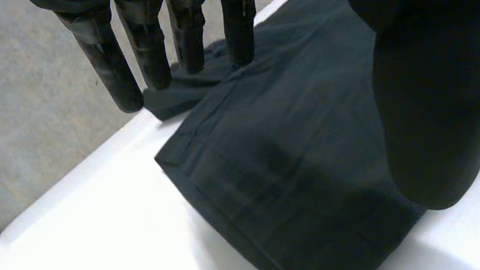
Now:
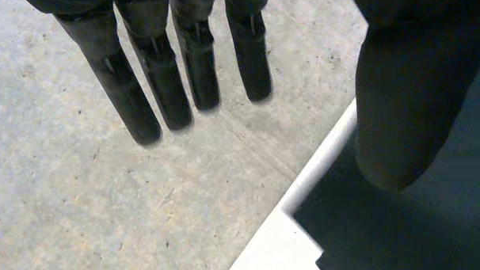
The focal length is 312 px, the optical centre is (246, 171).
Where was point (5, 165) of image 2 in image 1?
out of view
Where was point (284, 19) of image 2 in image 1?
out of view
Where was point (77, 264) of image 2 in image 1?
[22, 78]
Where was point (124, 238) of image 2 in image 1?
[63, 69]
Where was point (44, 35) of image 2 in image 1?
out of view
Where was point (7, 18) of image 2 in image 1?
out of view
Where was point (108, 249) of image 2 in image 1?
[49, 74]
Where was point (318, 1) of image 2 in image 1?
out of view
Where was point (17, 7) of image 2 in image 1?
out of view
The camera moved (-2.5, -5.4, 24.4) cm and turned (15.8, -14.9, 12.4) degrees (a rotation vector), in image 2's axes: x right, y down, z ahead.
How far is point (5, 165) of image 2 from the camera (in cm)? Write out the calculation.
Match in image 1: out of view, so can't triangulate
Depth by eye ~ 41.3 cm
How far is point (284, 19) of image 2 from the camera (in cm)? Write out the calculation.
Match in image 1: out of view, so can't triangulate
Depth by eye ~ 53.2 cm
